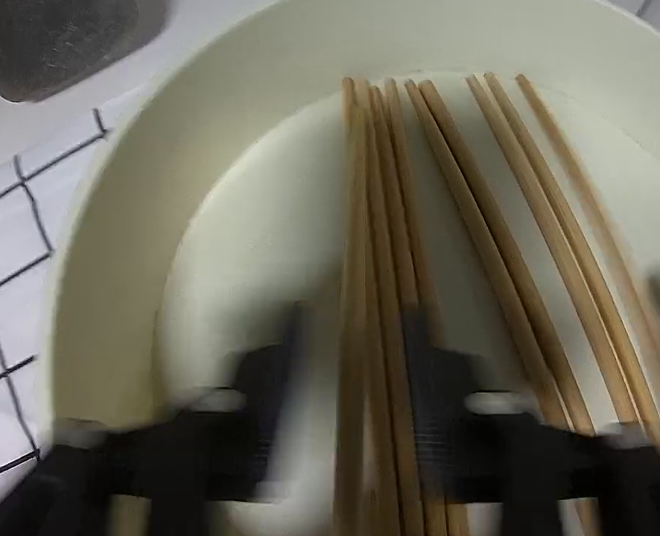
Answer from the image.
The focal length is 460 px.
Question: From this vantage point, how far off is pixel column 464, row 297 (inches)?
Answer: 6.4

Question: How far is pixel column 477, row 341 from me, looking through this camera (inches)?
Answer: 6.3

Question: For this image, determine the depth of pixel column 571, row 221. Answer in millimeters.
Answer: 173

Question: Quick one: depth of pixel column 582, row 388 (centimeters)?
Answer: 15.4

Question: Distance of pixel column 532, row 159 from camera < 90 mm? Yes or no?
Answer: No

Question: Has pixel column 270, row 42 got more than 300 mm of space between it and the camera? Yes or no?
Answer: No

